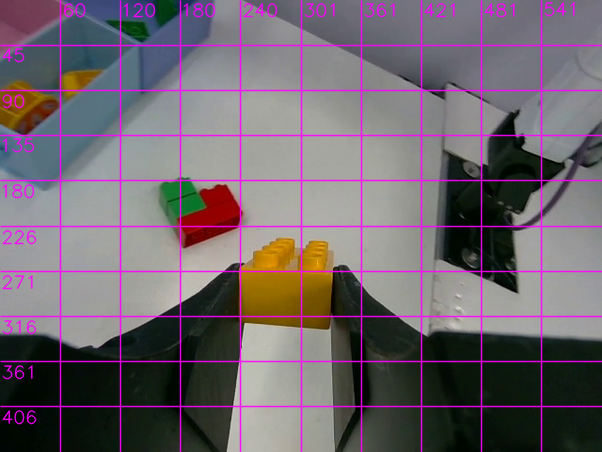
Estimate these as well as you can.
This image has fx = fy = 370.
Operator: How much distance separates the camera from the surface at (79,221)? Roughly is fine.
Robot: The camera is separated from the surface at (79,221) by 35 centimeters.
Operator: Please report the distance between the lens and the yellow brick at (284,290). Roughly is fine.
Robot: The estimated depth of the yellow brick at (284,290) from the camera is 12 centimeters.
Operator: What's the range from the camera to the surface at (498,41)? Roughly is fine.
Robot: The range from the camera to the surface at (498,41) is 61 centimeters.
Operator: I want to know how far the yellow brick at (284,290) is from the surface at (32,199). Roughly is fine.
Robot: The Euclidean distance from the yellow brick at (284,290) to the surface at (32,199) measures 34 centimeters.
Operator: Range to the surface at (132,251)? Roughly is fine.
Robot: The surface at (132,251) appears at a camera distance of 35 centimeters.
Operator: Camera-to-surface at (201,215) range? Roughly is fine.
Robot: The surface at (201,215) appears at a camera distance of 36 centimeters.
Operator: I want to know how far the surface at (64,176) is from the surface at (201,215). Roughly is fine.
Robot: distance from the surface at (64,176) to the surface at (201,215) is roughly 15 centimeters
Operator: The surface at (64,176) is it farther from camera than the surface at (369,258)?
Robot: no
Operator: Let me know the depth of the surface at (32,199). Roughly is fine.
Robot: The depth at the surface at (32,199) is 34 centimeters.
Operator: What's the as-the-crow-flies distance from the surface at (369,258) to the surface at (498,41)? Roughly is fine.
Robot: The real-world distance between the surface at (369,258) and the surface at (498,41) is approximately 46 centimeters.
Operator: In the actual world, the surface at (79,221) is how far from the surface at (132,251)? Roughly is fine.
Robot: The segment joining the surface at (79,221) and the surface at (132,251) has a length of 6 centimeters.
